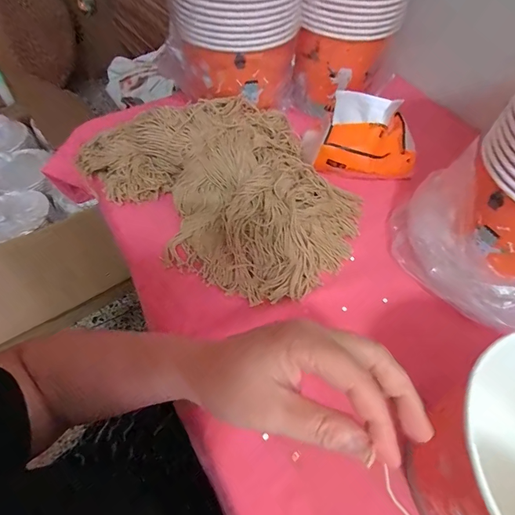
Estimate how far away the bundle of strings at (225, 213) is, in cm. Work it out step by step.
Edge pixels: (142, 112), (309, 293)
Physical span ≈ 31.0 cm
Span in the image = √((309 − 142)² + (293 − 112)²) = 246 px
Focal length ≈ 340 px
Depth = focal length × physical span / span in the image = 340 × 31.0 / 246 = 42.8 cm
